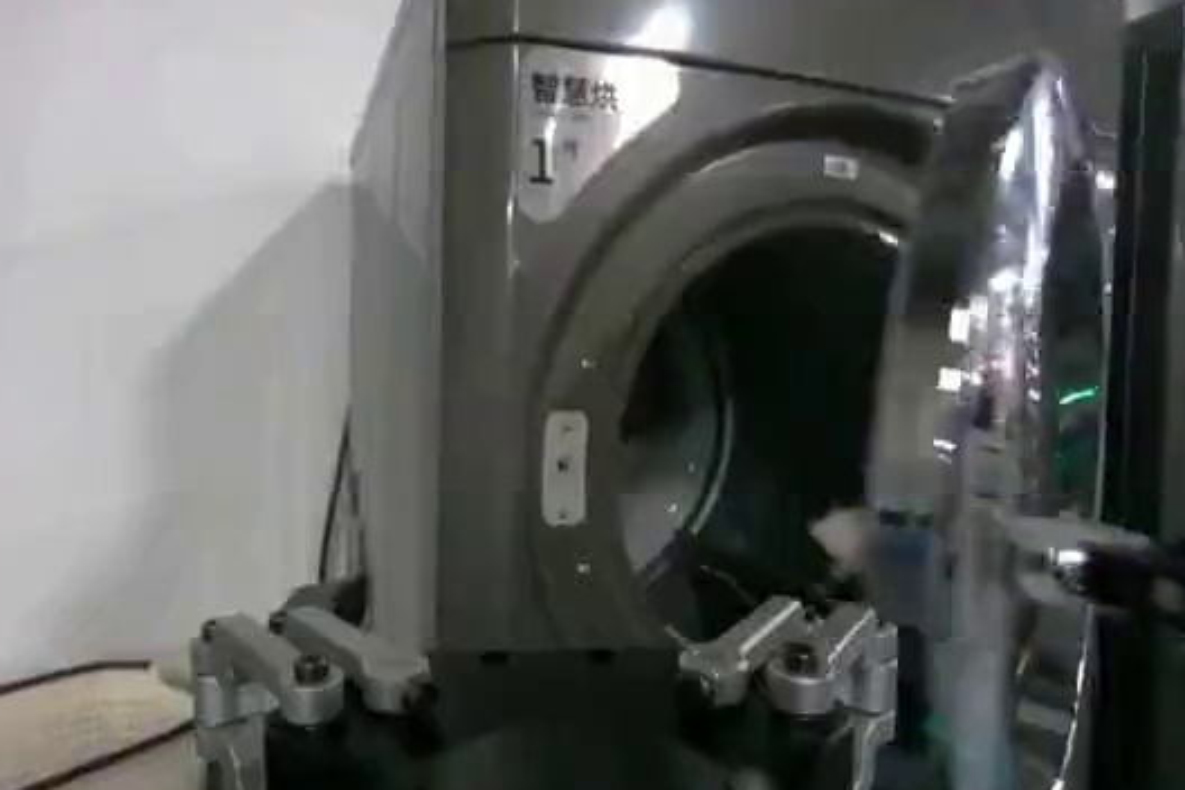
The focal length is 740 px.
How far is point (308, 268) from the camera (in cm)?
117.8
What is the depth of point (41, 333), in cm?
105.0
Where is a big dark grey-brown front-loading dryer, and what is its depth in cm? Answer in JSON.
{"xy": [461, 328], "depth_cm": 54.7}
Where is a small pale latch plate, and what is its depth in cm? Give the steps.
Position in the image: (564, 467)
Opposite edges: (563, 526), (566, 412)
Apparent size = √((566 - 563)² + (526 - 412)²) = 114 px
Actual size ≈ 8.6 cm
Distance from the camera = focal length · actual size / apparent size = 740 · 8.6 / 114 = 55.8 cm
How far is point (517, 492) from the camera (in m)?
0.55
